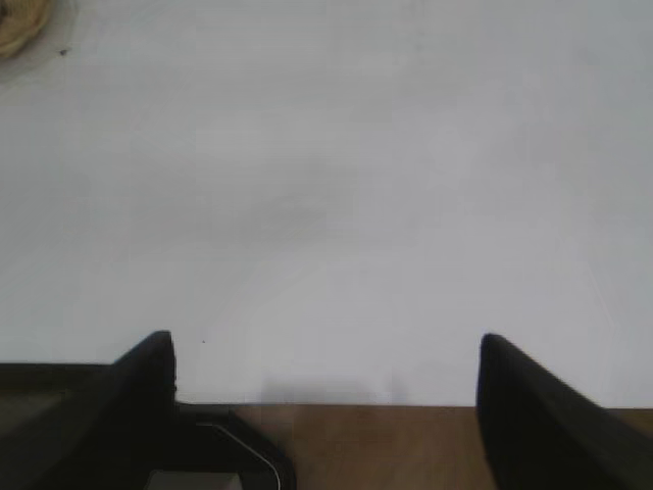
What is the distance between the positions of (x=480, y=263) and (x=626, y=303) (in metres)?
0.093

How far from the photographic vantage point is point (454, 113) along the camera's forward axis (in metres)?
0.376

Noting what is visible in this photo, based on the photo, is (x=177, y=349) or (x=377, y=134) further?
(x=377, y=134)

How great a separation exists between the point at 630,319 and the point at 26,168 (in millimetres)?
401

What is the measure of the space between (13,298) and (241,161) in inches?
6.45

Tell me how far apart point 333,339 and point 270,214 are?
0.091 metres

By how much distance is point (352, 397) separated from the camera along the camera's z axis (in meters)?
0.309

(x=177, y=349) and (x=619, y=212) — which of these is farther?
(x=619, y=212)

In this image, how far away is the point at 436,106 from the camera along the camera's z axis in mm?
377

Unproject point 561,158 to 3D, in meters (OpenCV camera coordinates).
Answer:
(0.161, -0.053, 0.367)

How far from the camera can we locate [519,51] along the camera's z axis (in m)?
0.395

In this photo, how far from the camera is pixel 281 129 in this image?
368mm

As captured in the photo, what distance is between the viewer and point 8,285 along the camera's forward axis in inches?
12.86

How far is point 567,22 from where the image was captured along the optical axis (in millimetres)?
405

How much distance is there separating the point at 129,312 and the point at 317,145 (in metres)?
0.164

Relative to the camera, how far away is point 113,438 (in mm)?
82

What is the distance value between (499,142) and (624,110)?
0.320 feet

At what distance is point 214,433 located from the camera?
0.970 ft

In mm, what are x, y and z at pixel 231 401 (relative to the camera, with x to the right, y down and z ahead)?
(-57, 97, 306)

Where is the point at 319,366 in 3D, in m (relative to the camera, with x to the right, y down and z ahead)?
(-0.006, 0.080, 0.314)

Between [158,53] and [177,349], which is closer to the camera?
[177,349]
